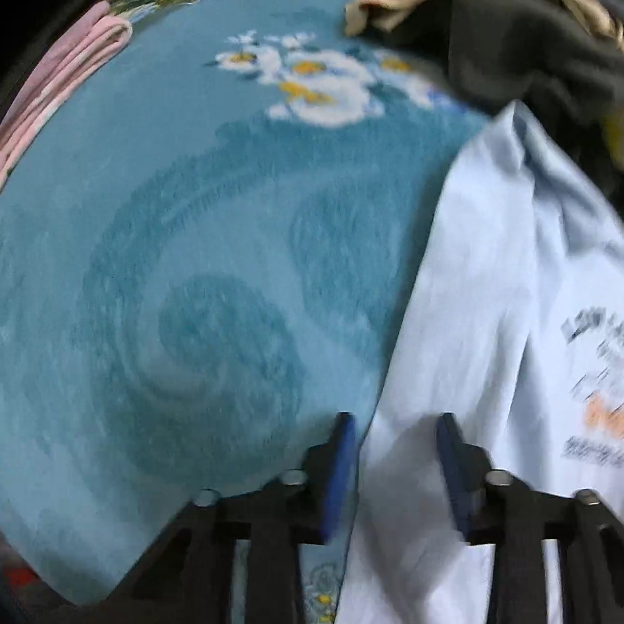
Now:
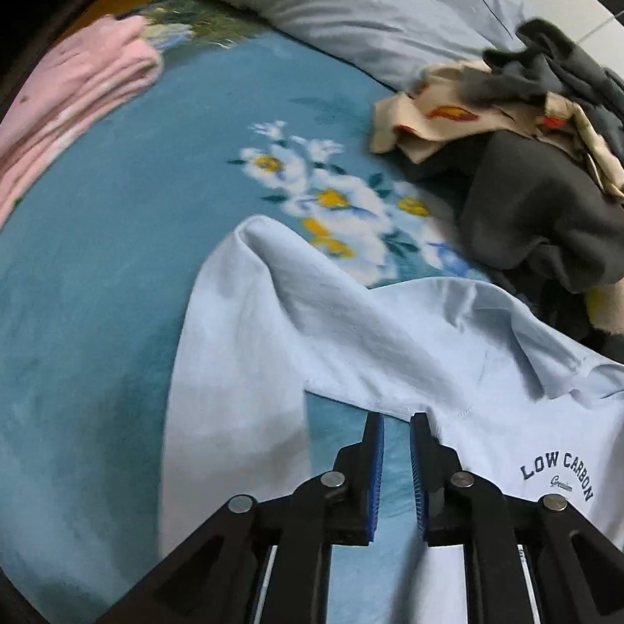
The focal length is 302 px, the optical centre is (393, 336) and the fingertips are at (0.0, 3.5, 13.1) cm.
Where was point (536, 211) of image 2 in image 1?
[522, 44]
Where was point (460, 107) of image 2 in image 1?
out of view
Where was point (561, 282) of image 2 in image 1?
[569, 114]
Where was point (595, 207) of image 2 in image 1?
[585, 39]
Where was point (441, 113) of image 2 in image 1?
out of view
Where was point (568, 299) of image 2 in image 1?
[588, 140]
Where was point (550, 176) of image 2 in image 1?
[525, 10]
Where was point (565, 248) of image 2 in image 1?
[566, 80]
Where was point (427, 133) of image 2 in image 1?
[395, 2]
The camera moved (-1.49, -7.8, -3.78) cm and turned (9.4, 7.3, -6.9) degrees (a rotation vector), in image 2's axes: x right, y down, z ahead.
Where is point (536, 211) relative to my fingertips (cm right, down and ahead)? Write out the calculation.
Match in image 1: (522, 44)
Lens distortion: too large to triangulate
Depth by eye ~ 20.5 cm
Right of the camera ~ 11.3 cm
Down from the camera ~ -9.9 cm
From the fingertips = (right, down, depth) - fingertips = (11.3, -9.9, 20.5) - (0.0, 3.5, 13.1) = (11.3, -13.4, 7.4) cm
If I closed now, would that point be between the fingertips? no
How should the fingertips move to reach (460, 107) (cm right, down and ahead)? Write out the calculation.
Match in image 1: out of view, so can't triangulate
Depth by eye ~ 20.7 cm
Right of the camera ~ 5.9 cm
Down from the camera ~ -20.5 cm
From the fingertips = (right, down, depth) - fingertips = (5.9, -20.5, 20.7) - (0.0, 3.5, 13.1) = (5.9, -24.0, 7.6) cm
If I closed now, would that point be between the fingertips? no
